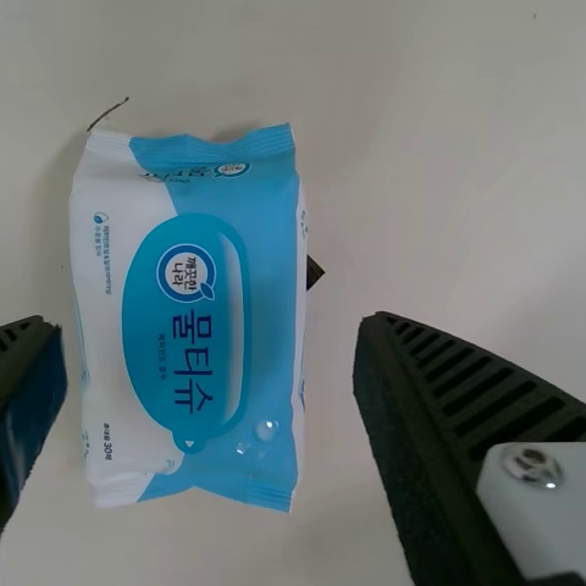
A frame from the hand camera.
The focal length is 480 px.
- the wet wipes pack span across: 7.7 centimetres
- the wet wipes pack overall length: 13.1 centimetres
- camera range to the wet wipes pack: 15.5 centimetres
